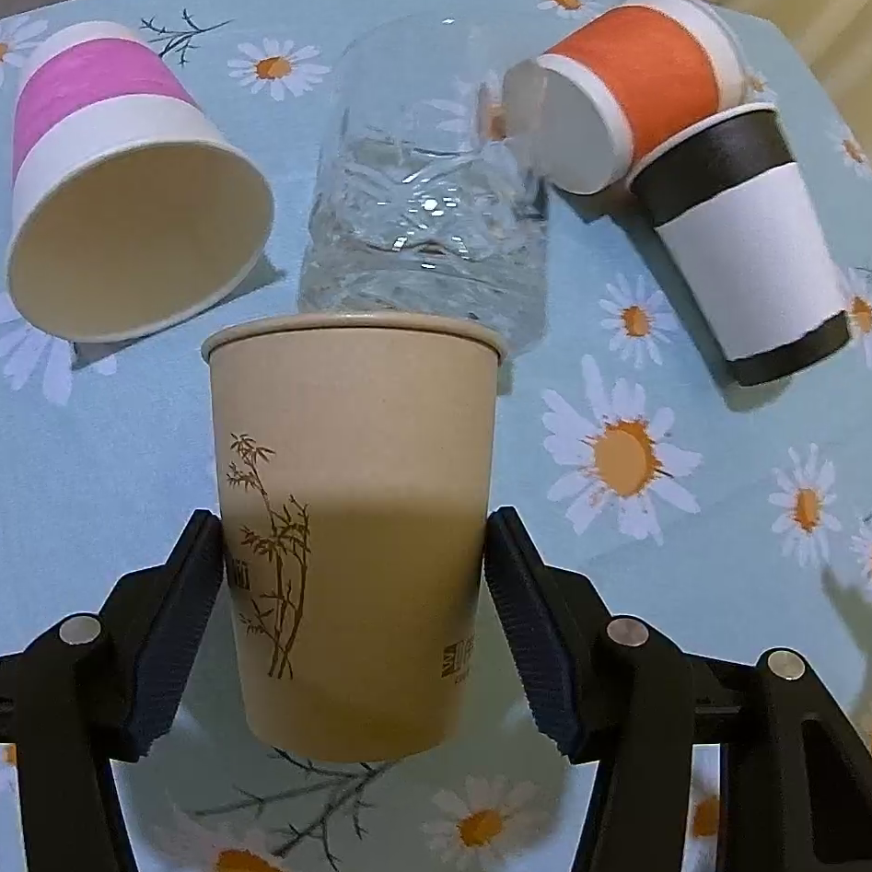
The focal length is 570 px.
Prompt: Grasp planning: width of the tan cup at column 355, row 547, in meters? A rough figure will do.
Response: 0.05 m

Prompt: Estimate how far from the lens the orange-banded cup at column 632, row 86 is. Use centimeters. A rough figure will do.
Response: 16 cm

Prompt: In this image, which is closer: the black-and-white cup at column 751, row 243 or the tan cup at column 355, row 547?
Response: the tan cup

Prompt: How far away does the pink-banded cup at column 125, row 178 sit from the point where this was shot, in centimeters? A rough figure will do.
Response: 12 cm

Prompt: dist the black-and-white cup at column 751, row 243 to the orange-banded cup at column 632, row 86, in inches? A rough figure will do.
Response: 3 in

